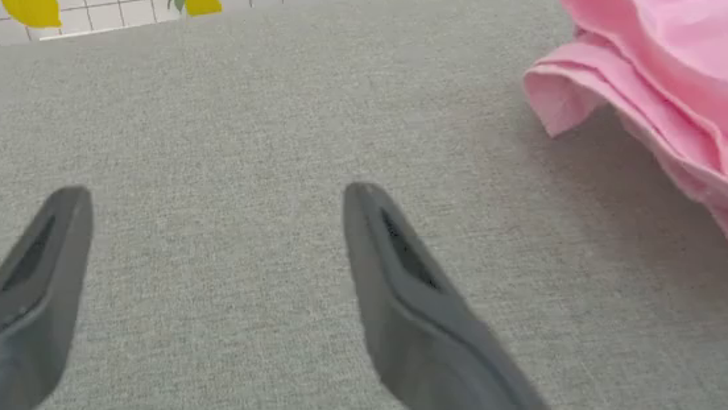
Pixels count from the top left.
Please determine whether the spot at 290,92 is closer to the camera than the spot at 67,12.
Yes.
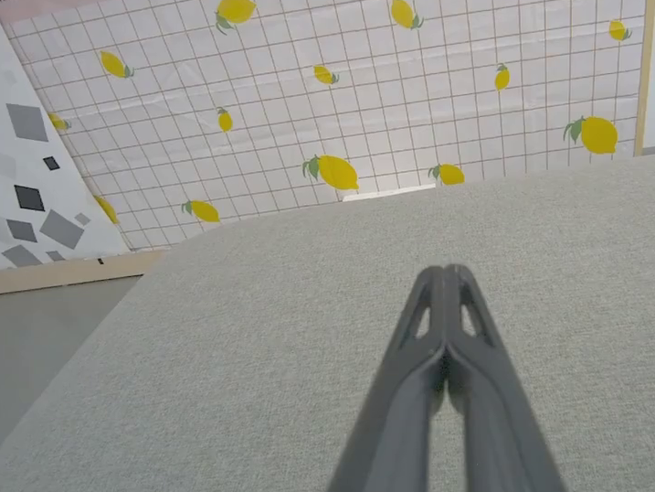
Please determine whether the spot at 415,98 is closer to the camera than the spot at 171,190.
Yes.
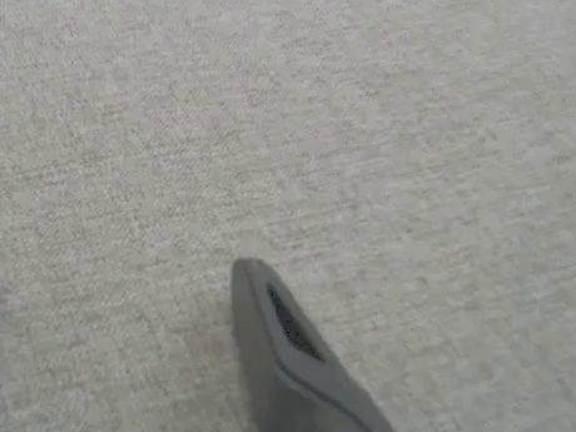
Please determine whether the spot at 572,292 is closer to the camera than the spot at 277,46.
Yes.
